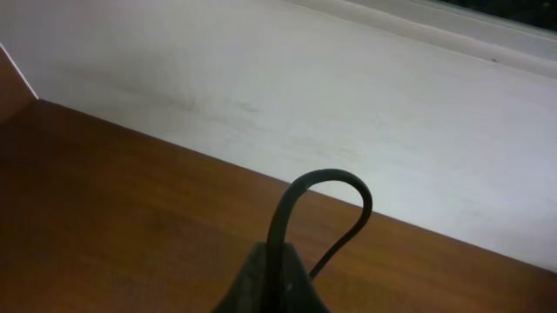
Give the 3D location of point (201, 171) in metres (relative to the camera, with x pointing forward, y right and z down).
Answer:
(0.606, -0.166, 0.031)

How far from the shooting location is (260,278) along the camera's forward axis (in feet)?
0.225

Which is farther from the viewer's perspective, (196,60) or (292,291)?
(196,60)

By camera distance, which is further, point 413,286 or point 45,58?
point 45,58

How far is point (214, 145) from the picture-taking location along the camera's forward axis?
604 millimetres

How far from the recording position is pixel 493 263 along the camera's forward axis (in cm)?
57.2

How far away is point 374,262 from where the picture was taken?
53.6 centimetres

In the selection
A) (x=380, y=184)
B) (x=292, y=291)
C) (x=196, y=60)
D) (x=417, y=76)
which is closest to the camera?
(x=292, y=291)

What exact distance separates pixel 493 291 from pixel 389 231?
215mm

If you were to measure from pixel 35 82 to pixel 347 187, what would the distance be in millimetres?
723

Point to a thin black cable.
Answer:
[326,177]

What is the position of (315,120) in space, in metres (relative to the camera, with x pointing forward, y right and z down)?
(0.473, 0.061, -0.061)

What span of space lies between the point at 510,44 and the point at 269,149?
0.390m

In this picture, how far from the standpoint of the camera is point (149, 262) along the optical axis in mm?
476

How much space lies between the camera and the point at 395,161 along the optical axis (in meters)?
0.487

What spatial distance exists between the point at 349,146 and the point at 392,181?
0.114 m

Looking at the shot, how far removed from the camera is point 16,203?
0.503 m

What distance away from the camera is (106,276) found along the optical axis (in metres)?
0.452

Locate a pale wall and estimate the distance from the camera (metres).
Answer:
(304,78), 0.421 metres
